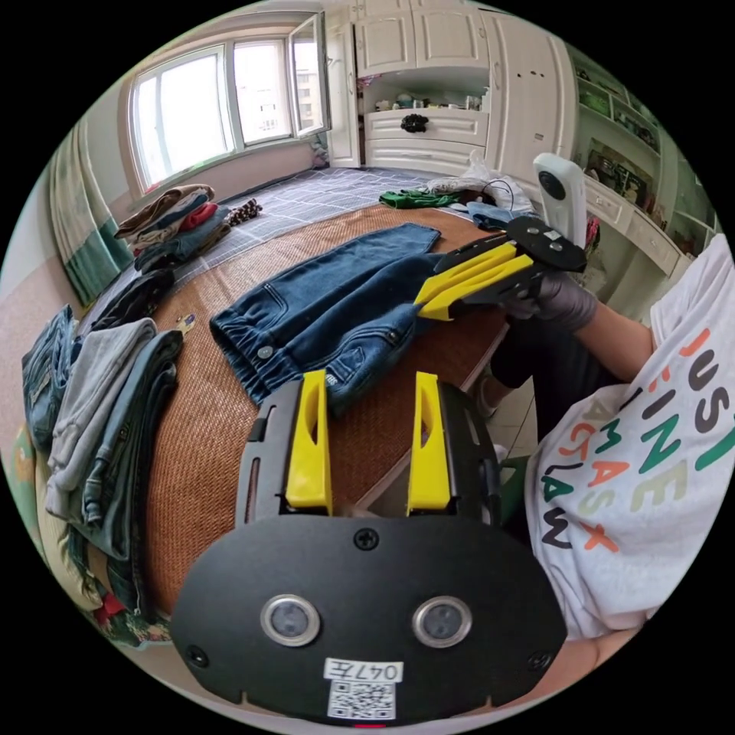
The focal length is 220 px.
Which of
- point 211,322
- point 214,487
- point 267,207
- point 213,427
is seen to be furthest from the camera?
point 267,207

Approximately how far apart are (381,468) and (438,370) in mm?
186

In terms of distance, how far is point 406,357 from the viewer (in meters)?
0.36

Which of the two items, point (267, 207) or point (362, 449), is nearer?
point (362, 449)

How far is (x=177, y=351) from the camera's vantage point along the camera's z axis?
14.88 inches

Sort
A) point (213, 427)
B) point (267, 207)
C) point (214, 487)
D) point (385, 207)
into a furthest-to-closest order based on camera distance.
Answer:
point (267, 207) → point (385, 207) → point (213, 427) → point (214, 487)

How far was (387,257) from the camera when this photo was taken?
0.55 m

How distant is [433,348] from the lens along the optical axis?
37.8cm

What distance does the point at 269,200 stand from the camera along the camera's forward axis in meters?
1.33

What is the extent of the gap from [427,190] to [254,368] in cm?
154.4

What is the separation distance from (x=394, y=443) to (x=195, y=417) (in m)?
0.33

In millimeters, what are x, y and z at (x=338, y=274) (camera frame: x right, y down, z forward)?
(-81, -249, 503)

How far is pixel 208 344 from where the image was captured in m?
0.38

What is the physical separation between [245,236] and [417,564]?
1.20 meters

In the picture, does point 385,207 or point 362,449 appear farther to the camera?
point 385,207

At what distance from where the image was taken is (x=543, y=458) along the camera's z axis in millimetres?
333

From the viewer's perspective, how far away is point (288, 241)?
697 mm

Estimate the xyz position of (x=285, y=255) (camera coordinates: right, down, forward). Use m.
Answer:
(-0.282, -0.395, 0.624)

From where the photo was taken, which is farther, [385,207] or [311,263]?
[385,207]

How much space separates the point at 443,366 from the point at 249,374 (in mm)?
324

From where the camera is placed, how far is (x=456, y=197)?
1.00 meters

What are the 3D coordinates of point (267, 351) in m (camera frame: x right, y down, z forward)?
(-0.164, -0.036, 0.319)

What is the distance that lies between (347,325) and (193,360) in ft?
1.13
